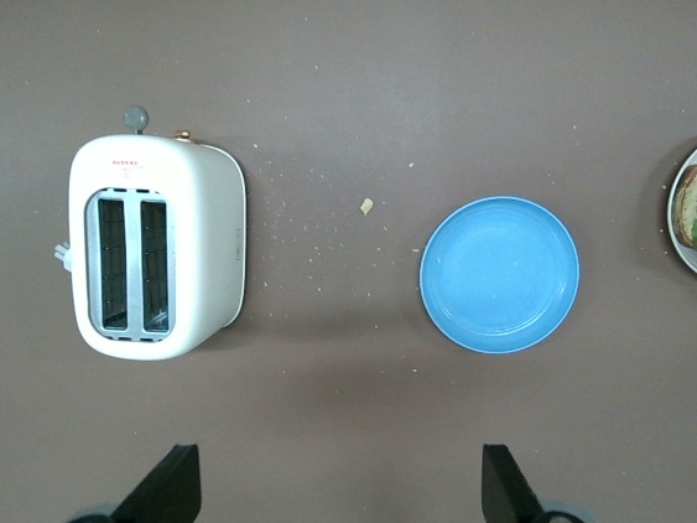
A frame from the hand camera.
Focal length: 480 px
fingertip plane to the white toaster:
32.3 cm
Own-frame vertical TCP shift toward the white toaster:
Up
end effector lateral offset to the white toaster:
Left by 21.2 cm
